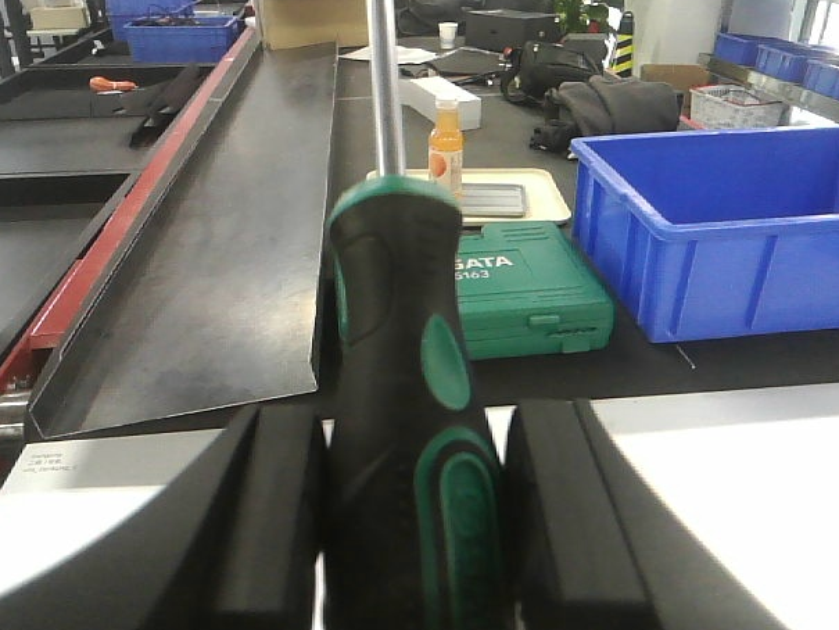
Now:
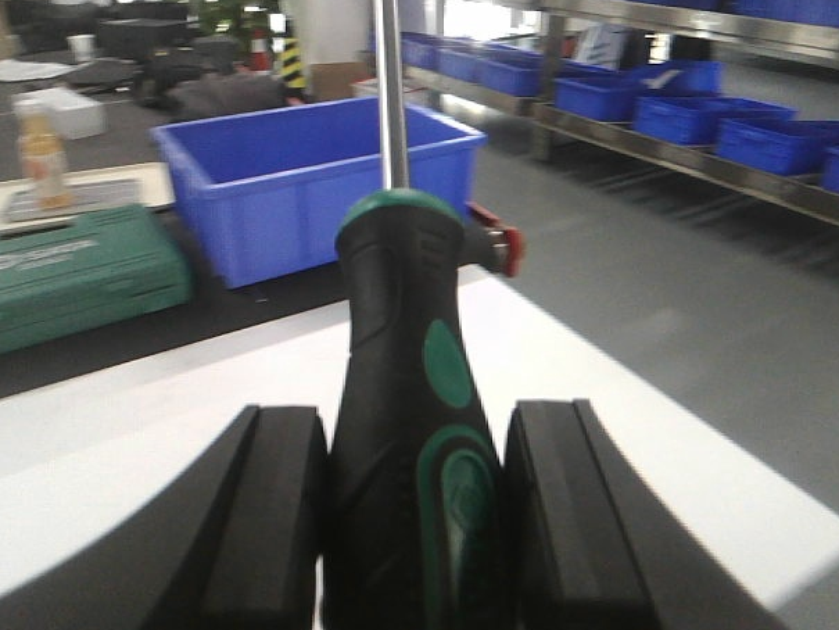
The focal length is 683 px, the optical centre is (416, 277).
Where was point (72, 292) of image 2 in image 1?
[498, 318]
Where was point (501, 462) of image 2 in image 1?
on the gripper
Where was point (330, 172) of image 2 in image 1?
[817, 227]
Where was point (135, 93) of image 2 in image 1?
[504, 88]
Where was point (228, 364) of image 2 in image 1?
[652, 439]
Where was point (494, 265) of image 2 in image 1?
out of view
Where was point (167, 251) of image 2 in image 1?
[592, 289]
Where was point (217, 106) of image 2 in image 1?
[607, 113]
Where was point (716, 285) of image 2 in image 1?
out of view
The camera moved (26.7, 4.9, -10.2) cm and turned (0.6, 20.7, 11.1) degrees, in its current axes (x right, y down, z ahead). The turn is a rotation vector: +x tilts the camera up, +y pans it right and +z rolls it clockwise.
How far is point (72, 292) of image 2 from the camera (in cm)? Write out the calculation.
Match in image 1: (498, 318)
Lens distortion: small
Corrected for the turn = (498, 318) rotated by (-0.6, -20.7, -11.1) degrees = (256, 334)
Shift in x = 256 - 72 = 184 px
Pixels from centre = 256 - 416 = -160 px
Depth = (focal length * move right - pixels from centre * move ahead) / shift = (683 * 26.7 - (-160) * (-10.2)) / 184 = (18236.1 - 1632) / 184 = 16604.1 / 184 = 90.2 cm
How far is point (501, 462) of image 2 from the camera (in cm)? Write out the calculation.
Match in image 1: it moves with the camera, so can't triangulate
Estimated depth ~ 10.9 cm
